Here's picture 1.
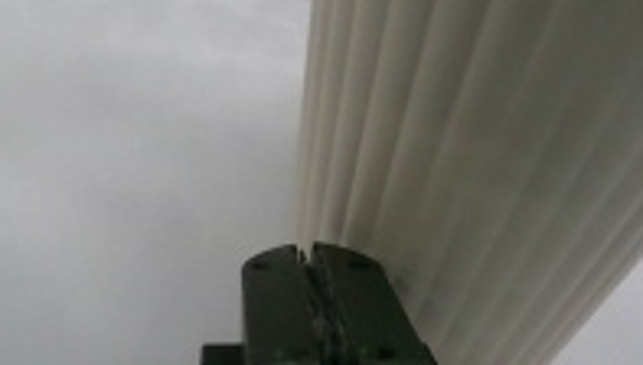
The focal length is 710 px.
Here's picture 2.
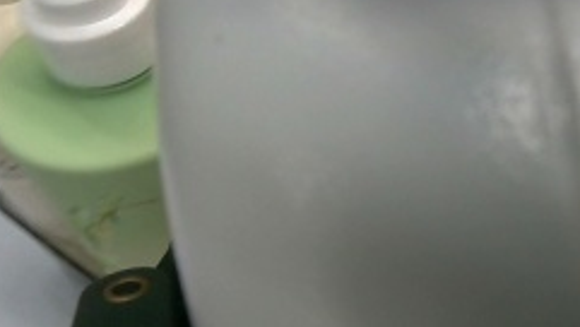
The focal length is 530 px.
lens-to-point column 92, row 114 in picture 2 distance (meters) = 0.158
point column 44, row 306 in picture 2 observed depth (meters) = 0.328
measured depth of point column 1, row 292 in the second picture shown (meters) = 0.337
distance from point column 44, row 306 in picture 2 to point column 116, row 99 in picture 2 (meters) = 0.218
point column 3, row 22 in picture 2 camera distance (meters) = 0.186
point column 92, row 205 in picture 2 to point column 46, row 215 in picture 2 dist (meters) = 0.102
